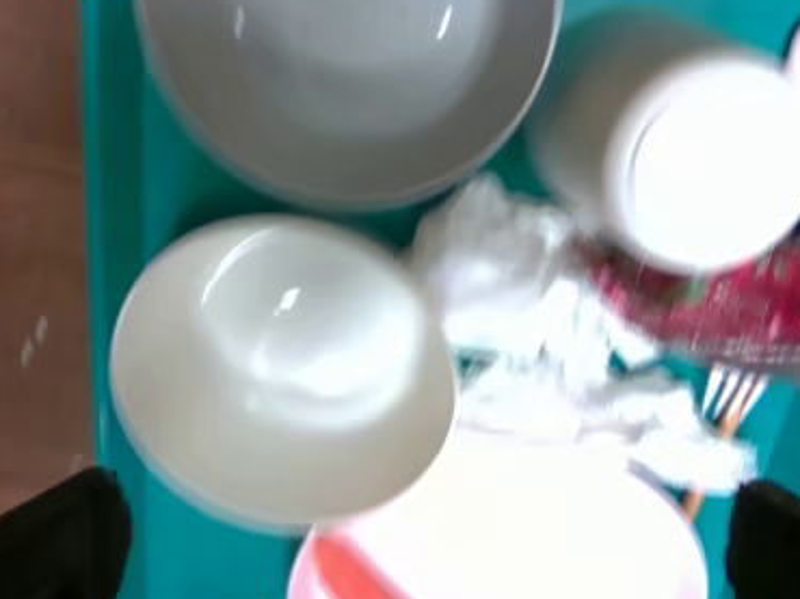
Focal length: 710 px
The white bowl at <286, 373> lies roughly 20.0 cm from the fingertips.
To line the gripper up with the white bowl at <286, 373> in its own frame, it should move 5.8 cm left and 9.6 cm down.
